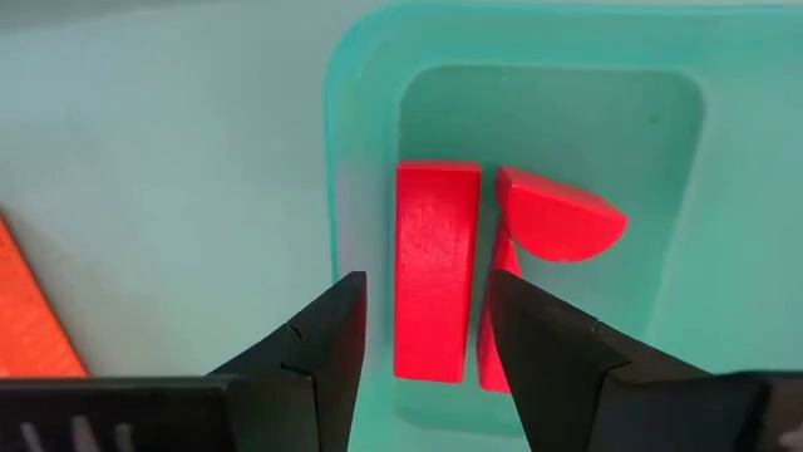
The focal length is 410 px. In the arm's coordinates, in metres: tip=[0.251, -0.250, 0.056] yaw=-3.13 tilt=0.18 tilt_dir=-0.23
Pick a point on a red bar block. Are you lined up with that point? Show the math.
Red bar block: at (503, 259)
Going straight down, the gripper lands at: (445, 253)
Gap right in the picture ~ 0.020 m
Gap up in the picture ~ -0.002 m
Picture right, in the arm's axes = (cos(yaw), sin(yaw)) = (cos(-3.13), sin(-3.13)) = (-1.000, -0.012)
Picture up, in the arm's axes = (-sin(yaw), cos(yaw)) = (0.012, -1.000)
Move = gap right * picture right + gap up * picture up = 0.020 * (-1.000, -0.012) + (-0.002) * (0.012, -1.000) = (-0.020, 0.002) m
Goal = tip + move = (0.251, -0.250) + (-0.020, 0.002) = (0.231, -0.248) m
Distance to move = sqrt((-0.020)**2 + 0.002**2) = 0.02010 m
Lined up (within 0.02 m)? 0.02010 >= 0.02, so no
